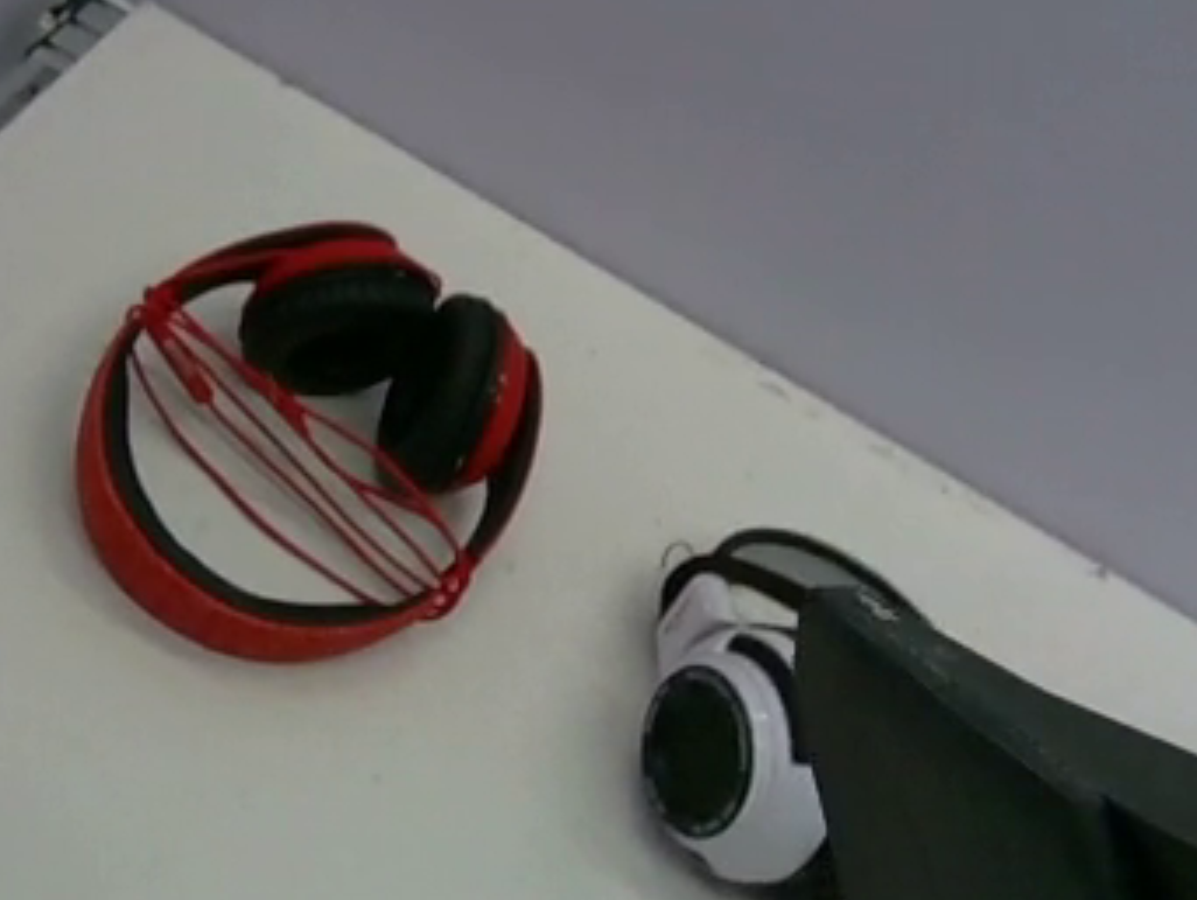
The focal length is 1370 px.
At what distance from the camera does the white-and-black headphones at (726, 768) appear (meters)? Roughly is fine. 0.50m
How long is the black ear cushion at (337, 330) (meters)? Roughly is fine. 0.08m
